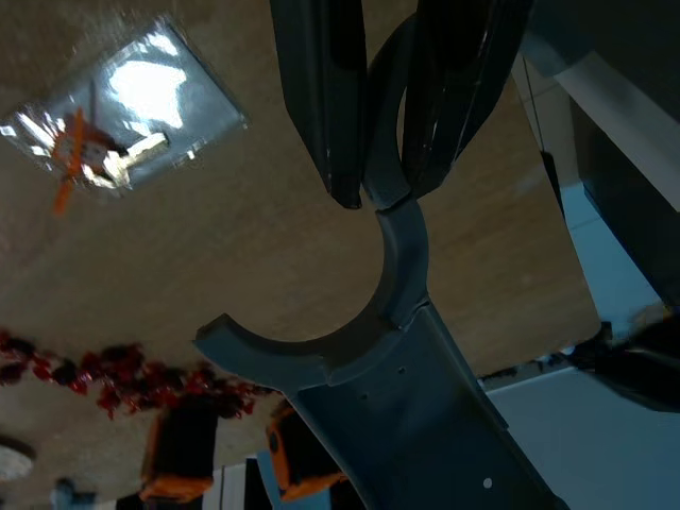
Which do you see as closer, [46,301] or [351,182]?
[351,182]

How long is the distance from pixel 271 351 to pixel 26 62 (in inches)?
7.12

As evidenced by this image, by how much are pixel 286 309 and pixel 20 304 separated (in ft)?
0.629

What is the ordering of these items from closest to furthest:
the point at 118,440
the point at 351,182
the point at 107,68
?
the point at 351,182 → the point at 107,68 → the point at 118,440

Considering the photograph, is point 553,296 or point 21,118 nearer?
point 21,118

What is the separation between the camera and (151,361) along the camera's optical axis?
387mm

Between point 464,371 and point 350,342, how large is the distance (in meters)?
0.035

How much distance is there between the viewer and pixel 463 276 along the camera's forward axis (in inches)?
13.76

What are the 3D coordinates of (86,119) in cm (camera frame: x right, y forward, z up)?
(-12.3, 20.2, 6.8)

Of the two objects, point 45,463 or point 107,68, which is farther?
point 45,463

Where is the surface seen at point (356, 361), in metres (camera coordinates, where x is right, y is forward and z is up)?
(0.003, 0.100, -0.023)

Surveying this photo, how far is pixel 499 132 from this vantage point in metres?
0.243

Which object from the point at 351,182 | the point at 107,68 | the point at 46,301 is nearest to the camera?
the point at 351,182

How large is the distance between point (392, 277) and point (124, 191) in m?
0.199

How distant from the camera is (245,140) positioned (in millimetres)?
225

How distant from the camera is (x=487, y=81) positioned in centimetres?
7.2

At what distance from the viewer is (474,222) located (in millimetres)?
299

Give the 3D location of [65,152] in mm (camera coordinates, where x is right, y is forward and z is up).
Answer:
(-140, 214, 55)

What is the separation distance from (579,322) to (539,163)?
248 mm

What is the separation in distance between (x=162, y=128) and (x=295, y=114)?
0.158m

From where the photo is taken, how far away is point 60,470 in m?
0.582

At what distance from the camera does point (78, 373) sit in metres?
0.375

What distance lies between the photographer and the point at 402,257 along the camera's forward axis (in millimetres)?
96
